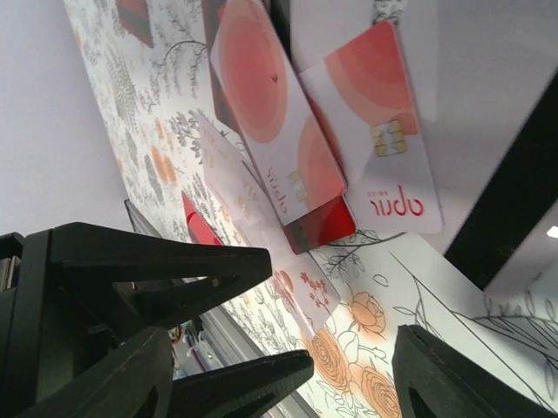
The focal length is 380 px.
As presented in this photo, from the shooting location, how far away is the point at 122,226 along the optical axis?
0.772 metres

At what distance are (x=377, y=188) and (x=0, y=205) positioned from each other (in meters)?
0.744

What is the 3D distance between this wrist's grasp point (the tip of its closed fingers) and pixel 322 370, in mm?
111

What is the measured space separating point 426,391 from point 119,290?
113 mm

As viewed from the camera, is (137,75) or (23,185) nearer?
(137,75)

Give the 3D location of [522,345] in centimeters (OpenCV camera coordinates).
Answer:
(5.7, 3.2, 8.6)

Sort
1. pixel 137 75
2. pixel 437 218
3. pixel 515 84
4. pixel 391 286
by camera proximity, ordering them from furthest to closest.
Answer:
pixel 137 75, pixel 391 286, pixel 437 218, pixel 515 84

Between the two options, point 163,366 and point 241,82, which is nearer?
point 163,366

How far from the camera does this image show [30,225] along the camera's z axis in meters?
0.681

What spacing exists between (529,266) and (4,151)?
765mm

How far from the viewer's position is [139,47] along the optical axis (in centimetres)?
29.2

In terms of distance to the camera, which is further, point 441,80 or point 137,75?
point 137,75

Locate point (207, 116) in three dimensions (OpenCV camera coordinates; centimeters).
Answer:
(-4.1, -5.3, 21.3)

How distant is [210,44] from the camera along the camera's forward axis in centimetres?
17.7

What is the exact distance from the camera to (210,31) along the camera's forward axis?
0.565 feet

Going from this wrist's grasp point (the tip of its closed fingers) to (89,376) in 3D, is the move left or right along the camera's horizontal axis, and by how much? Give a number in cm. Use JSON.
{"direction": "left", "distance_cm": 3.6}

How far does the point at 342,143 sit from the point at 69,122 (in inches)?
27.22

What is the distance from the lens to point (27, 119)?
0.634m

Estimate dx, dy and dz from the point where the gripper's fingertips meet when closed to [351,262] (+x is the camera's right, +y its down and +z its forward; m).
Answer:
(0.024, -0.015, 0.041)

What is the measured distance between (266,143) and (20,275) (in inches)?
3.92

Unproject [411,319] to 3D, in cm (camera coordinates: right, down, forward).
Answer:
(4.2, 3.5, 11.7)

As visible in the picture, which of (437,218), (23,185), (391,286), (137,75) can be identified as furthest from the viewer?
(23,185)

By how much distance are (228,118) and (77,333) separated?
0.378 ft

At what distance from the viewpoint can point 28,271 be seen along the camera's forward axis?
120 millimetres

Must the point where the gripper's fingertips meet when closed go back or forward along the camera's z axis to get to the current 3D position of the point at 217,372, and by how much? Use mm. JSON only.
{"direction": "forward", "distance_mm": 19}

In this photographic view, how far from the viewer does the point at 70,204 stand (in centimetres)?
70.9

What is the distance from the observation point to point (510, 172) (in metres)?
0.075
